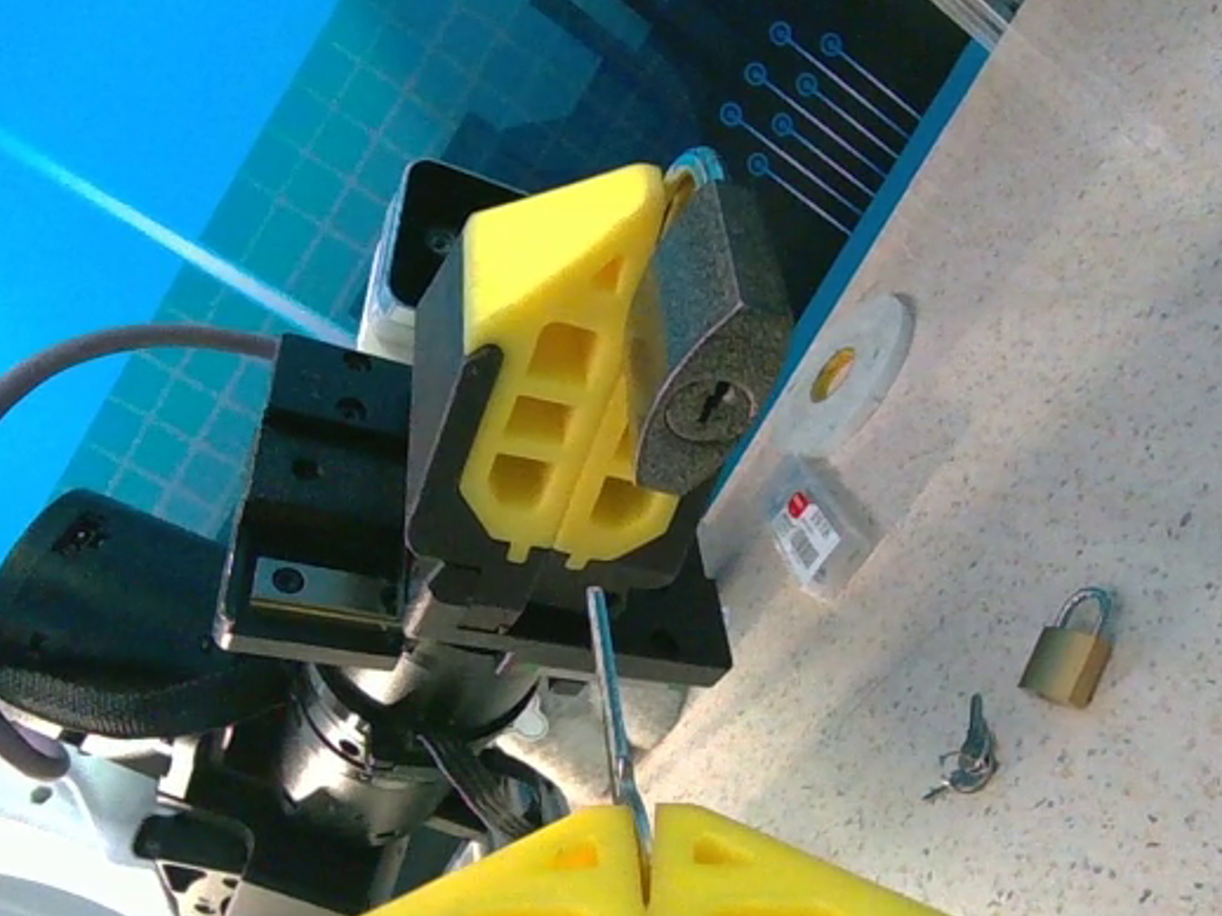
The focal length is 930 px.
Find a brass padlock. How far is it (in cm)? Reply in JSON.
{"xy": [1072, 648], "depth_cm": 30.8}
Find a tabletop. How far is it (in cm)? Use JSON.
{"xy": [1197, 293], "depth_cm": 35.8}
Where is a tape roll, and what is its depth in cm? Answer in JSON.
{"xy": [865, 363], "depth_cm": 56.2}
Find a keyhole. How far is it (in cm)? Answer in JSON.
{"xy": [700, 406], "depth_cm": 11.5}
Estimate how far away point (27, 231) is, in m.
0.615
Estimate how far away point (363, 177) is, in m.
0.662
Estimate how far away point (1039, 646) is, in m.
0.320
